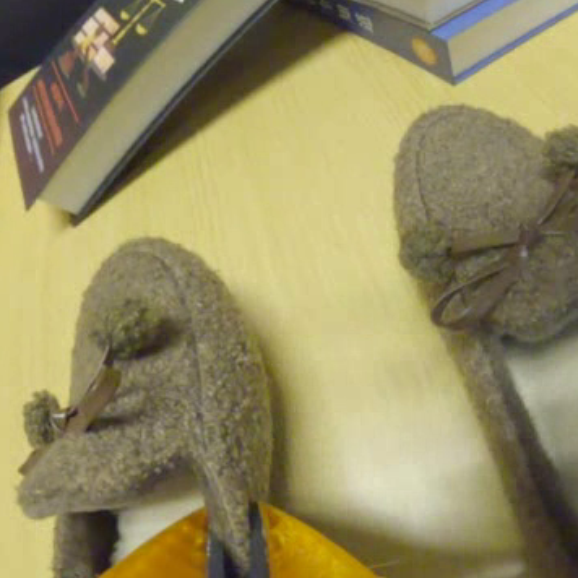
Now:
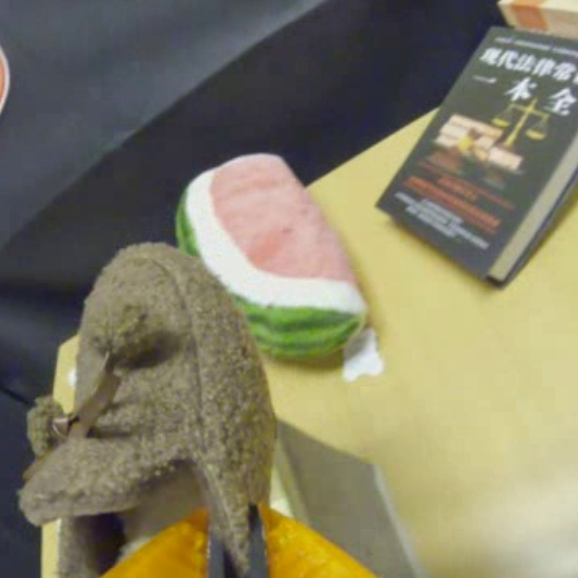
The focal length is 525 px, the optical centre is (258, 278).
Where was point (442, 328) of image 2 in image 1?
[9, 262]
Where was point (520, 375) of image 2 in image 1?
[27, 340]
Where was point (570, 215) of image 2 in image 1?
[190, 138]
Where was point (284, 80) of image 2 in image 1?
out of view
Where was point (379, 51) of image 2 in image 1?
out of view
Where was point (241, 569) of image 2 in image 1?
on the gripper
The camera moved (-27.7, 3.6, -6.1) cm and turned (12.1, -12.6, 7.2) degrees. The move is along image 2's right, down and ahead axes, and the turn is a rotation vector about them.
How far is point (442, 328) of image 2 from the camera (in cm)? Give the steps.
Same point in image 1: (9, 262)
Lens distortion: too large to triangulate
Depth by eye ≈ 45.3 cm
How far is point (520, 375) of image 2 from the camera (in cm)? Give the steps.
Same point in image 1: (27, 340)
Lens distortion: too large to triangulate
Depth by eye ≈ 37.6 cm
